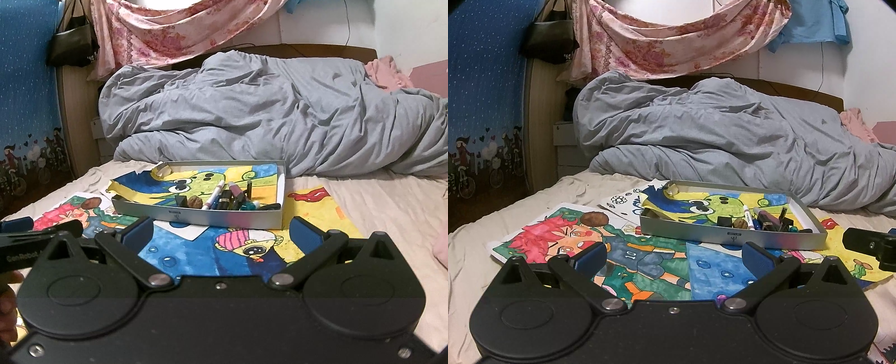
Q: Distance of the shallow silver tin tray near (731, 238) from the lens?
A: Close to 34.6 cm.
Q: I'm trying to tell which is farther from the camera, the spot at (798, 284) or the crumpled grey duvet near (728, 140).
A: Farther: the crumpled grey duvet near (728, 140)
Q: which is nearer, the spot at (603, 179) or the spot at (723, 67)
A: The closer one is the spot at (603, 179).
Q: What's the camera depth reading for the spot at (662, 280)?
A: 26.8 cm or so.
